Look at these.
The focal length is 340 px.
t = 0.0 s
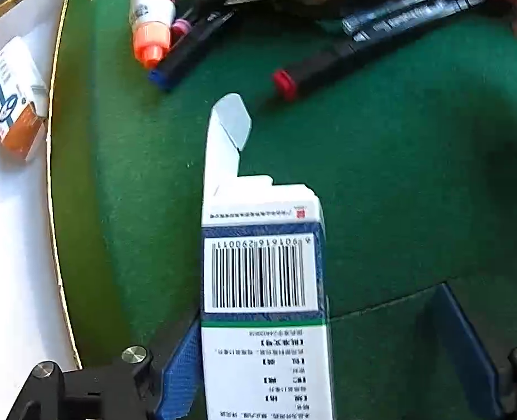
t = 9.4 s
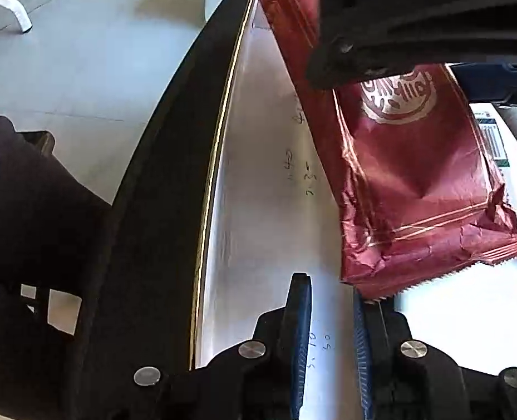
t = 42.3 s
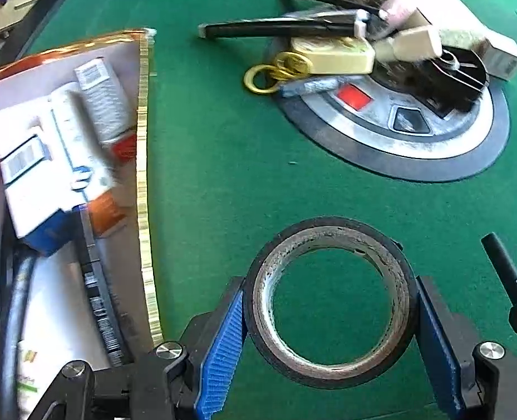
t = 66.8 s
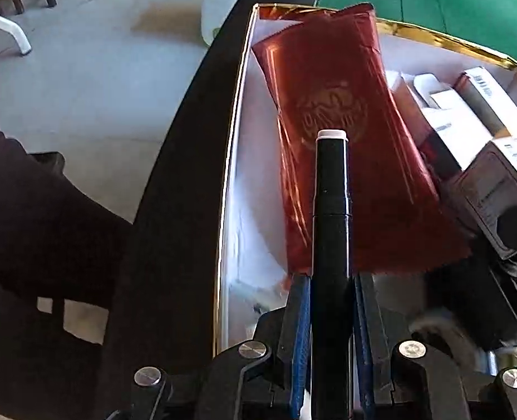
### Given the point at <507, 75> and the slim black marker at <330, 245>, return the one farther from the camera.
the point at <507, 75>

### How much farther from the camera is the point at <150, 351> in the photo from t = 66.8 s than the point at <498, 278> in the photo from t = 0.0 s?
4.5 centimetres

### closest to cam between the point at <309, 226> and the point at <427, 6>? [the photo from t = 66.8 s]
the point at <309, 226>

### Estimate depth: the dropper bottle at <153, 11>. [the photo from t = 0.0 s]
approx. 16.2 centimetres

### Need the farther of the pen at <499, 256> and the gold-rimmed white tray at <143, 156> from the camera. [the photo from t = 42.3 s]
the gold-rimmed white tray

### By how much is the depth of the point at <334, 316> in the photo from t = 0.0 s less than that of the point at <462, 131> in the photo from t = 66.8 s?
4.7 centimetres

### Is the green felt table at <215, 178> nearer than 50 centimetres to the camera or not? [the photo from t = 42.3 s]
yep

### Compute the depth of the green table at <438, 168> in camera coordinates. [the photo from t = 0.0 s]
approx. 13.0 centimetres

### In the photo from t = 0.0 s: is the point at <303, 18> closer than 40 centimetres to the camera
yep

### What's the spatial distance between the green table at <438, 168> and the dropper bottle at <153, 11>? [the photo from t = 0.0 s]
approx. 16.8 centimetres

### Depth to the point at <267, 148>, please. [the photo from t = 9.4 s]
approx. 16.1 centimetres

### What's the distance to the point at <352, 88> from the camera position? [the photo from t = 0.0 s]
approx. 14.9 centimetres

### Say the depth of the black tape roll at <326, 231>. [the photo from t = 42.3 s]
approx. 11.6 centimetres

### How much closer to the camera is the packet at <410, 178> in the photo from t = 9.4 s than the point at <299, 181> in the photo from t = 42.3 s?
10.8 centimetres

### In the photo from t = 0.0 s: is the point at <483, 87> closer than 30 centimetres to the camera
yep

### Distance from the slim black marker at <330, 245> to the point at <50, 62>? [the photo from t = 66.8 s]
approx. 162.5 centimetres

